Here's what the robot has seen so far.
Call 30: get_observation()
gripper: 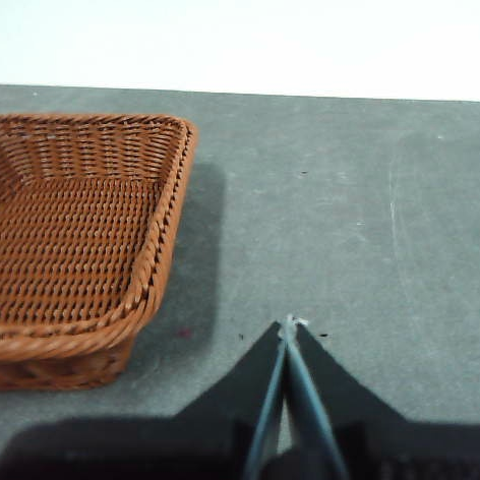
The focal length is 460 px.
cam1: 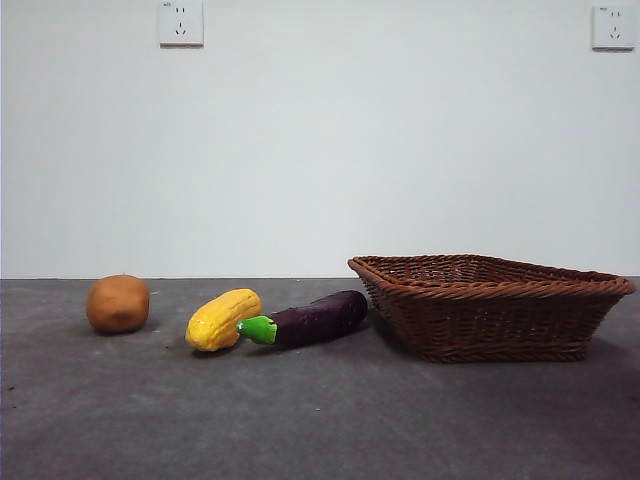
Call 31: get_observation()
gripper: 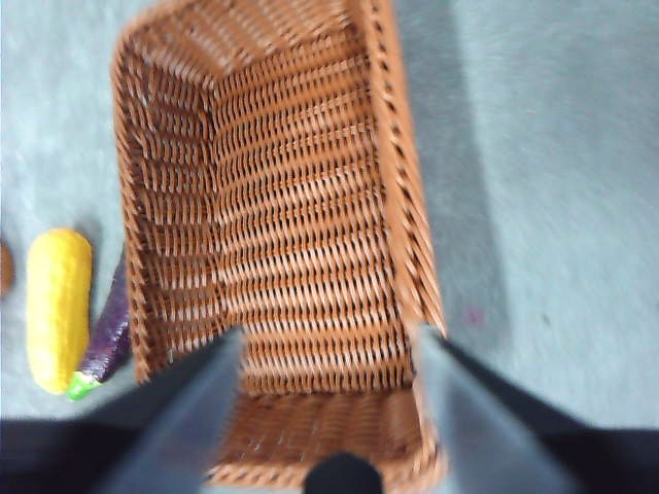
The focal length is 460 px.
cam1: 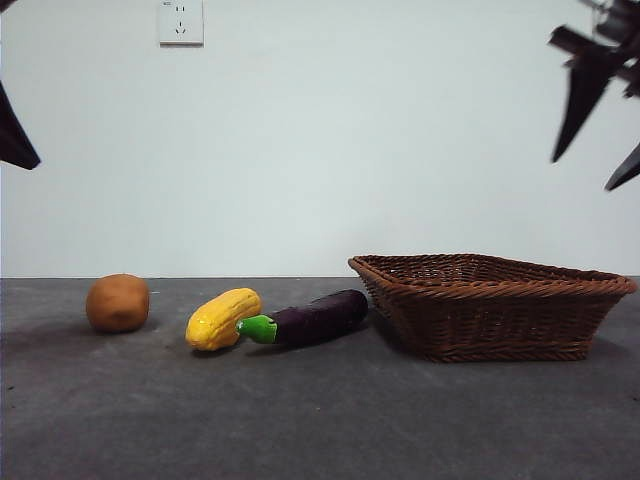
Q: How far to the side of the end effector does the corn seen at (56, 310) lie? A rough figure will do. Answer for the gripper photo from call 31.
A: 9 inches left
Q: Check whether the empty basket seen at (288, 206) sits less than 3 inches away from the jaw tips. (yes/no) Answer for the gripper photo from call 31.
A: no
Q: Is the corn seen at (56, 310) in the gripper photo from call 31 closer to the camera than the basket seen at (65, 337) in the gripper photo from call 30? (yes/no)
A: no
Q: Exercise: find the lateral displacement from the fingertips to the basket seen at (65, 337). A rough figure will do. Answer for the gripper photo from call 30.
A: 4 inches left
